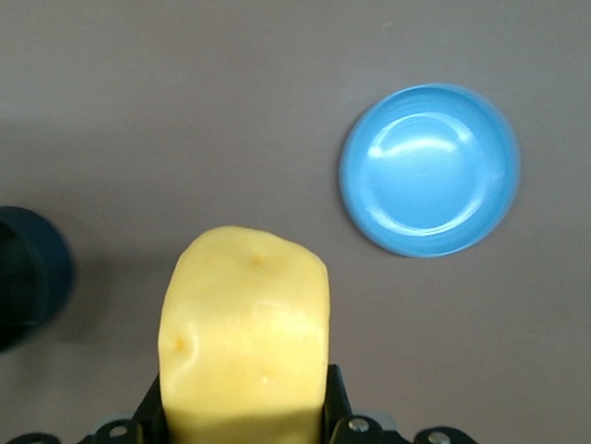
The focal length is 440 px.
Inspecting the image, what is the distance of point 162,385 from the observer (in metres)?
0.129

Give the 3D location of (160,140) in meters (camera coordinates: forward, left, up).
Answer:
(0.526, 0.163, 0.098)

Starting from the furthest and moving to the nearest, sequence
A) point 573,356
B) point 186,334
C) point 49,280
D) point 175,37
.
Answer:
point 573,356 > point 175,37 > point 49,280 > point 186,334

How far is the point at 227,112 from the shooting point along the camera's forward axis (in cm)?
52.4

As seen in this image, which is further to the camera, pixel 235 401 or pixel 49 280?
pixel 49 280

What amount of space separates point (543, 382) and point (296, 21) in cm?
53.5

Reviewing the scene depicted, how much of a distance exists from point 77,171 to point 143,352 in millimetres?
239

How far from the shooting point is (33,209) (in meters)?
0.531

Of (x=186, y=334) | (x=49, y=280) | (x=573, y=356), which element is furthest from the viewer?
(x=573, y=356)

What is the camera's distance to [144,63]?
0.518m

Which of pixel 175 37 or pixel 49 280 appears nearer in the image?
pixel 49 280

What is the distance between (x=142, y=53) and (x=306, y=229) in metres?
0.288

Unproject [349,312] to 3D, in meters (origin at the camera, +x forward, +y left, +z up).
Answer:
(0.546, -0.066, -0.111)

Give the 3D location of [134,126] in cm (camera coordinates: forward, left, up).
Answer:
(52.4, 19.5, 11.5)

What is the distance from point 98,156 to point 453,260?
1.474 feet

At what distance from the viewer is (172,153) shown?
528mm

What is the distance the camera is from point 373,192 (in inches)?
20.72

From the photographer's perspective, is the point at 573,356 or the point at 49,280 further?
the point at 573,356

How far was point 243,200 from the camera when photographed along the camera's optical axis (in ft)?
1.752

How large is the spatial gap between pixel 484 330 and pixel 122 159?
490 millimetres

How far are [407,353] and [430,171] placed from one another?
8.83 inches

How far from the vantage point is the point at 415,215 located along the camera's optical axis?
53.0cm

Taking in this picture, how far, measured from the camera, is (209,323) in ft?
0.415
